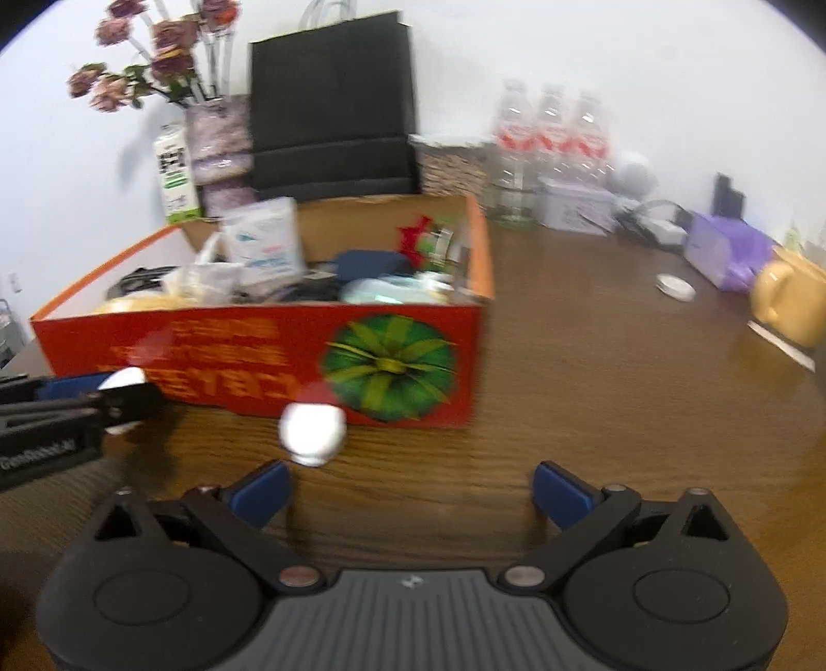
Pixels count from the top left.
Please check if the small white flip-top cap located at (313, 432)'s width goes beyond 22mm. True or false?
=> true
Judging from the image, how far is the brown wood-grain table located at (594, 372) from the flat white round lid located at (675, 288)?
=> 0.196m
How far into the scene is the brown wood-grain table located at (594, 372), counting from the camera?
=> 0.227m
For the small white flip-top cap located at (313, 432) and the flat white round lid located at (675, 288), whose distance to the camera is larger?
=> the flat white round lid
